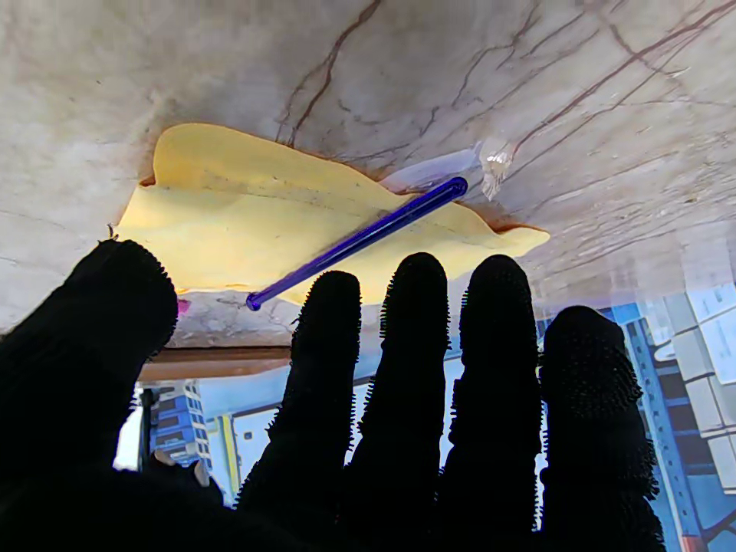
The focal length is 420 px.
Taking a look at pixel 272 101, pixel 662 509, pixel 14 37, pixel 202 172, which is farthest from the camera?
pixel 662 509

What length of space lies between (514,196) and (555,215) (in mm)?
31

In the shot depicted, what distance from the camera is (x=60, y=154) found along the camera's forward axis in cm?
10.9

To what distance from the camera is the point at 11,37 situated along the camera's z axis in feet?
0.249

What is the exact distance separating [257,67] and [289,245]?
0.317 ft

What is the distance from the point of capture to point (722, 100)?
10.7cm

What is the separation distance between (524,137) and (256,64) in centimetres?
7.4

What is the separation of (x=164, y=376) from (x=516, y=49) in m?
0.604

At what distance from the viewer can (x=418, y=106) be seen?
3.98 inches

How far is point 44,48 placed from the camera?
0.079 m

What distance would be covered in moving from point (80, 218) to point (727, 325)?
46.9 centimetres

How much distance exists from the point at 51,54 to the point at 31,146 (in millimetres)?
36

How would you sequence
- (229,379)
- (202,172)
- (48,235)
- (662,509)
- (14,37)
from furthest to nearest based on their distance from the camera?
(229,379), (662,509), (48,235), (202,172), (14,37)

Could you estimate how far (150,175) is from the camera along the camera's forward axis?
0.121 m

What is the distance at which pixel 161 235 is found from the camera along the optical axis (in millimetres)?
158

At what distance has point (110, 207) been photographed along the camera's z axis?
0.451 ft

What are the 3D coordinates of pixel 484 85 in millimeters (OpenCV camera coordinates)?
(27, -43, 96)

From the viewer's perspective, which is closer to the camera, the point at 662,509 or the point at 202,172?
the point at 202,172

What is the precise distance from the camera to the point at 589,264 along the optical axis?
255 mm

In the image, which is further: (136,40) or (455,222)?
(455,222)

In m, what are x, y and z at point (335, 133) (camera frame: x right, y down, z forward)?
(-0.008, -0.036, 0.109)

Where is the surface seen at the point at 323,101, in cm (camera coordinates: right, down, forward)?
(-1.0, -4.0, 9.8)
